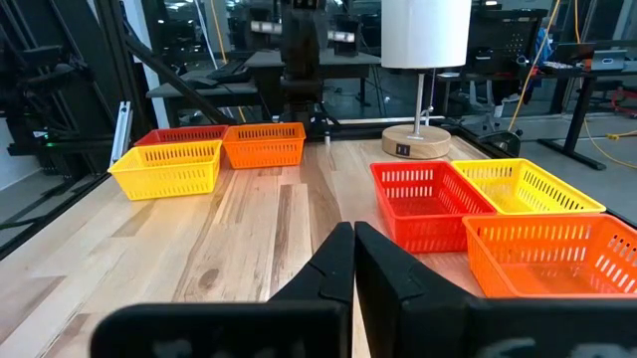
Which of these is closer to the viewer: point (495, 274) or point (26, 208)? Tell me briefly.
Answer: Point (495, 274), it seems.
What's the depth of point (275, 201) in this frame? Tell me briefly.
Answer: Somewhere near 0.489 meters.
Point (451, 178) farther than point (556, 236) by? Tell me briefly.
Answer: 0.112 meters.
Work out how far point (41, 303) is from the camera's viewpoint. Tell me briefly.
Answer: 0.309 meters.
